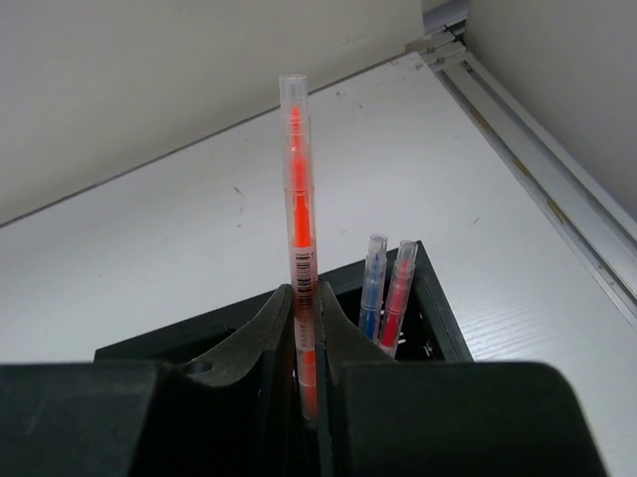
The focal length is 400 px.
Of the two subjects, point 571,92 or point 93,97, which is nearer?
point 571,92

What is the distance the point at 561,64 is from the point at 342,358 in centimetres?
40.5

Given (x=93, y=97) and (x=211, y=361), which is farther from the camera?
(x=93, y=97)

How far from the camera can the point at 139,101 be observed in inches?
19.34

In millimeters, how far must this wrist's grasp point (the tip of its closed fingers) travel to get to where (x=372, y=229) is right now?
223

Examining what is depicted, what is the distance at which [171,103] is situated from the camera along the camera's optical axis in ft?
1.650

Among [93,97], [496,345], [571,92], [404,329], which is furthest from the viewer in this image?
[93,97]

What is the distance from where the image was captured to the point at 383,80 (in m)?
0.480

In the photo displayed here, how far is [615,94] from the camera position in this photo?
31.1 centimetres

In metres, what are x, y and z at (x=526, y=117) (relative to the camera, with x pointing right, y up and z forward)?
(0.214, 0.129, 0.405)

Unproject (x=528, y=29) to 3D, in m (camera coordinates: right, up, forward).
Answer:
(0.211, 0.216, 0.396)

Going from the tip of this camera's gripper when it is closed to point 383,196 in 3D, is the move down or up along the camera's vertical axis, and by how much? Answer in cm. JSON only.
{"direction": "up", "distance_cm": 6.3}

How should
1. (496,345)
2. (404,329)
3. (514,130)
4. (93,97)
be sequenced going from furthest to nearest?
(93,97) > (514,130) > (496,345) > (404,329)

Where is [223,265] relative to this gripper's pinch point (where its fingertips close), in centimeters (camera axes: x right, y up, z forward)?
(-9.2, -0.5, 24.5)

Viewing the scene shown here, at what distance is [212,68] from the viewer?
1.568ft

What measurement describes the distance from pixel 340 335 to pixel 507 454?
6.3 cm

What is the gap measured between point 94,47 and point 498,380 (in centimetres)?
52.8

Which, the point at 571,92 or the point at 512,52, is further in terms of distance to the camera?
the point at 512,52

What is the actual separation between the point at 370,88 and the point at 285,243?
231mm

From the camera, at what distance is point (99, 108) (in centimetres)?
48.5

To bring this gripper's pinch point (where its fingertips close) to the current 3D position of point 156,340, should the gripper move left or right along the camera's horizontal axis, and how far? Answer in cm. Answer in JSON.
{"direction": "left", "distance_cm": 8.2}

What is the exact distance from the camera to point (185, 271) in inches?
15.98

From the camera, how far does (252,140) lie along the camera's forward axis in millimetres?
494

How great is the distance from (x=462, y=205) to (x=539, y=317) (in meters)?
0.116

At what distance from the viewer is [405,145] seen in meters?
0.410

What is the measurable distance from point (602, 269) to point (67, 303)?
521mm

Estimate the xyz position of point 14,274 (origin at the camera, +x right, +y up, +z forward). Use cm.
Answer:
(-38.8, -4.2, 49.3)
